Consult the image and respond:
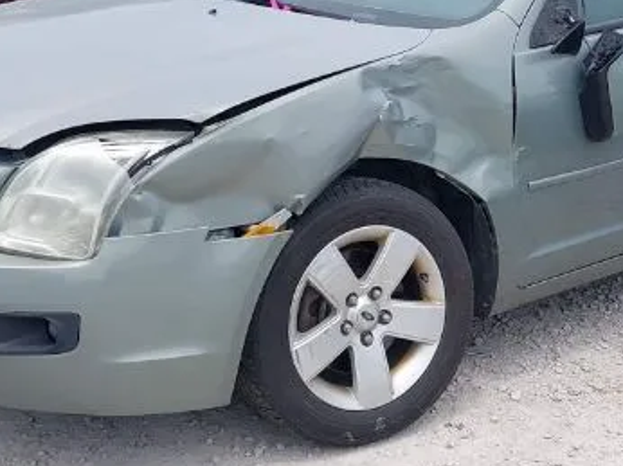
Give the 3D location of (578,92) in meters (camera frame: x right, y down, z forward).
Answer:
(0.80, -0.42, 3.93)

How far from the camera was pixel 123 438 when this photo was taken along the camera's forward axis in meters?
3.78

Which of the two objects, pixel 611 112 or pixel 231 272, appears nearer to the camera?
pixel 231 272

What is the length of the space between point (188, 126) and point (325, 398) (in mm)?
832

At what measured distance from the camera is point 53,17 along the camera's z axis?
4144 mm

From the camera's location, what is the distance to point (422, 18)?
3.88 meters

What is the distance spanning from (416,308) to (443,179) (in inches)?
14.6

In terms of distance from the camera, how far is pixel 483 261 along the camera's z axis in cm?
391

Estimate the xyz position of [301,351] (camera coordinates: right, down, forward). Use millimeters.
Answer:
(-24, 307, 3506)

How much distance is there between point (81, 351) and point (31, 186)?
42 cm

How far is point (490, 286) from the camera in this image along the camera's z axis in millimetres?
3932

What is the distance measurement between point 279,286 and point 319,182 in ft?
0.93

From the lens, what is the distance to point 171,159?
3243 millimetres

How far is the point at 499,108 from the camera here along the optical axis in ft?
12.4

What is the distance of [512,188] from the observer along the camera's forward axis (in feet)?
12.6

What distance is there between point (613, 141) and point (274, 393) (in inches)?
53.5

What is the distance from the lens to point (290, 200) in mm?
3362

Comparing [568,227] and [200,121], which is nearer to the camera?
[200,121]

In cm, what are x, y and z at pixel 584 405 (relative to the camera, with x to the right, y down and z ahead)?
(82, 52, 401)

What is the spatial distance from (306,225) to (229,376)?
43 centimetres

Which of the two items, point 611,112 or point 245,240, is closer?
point 245,240
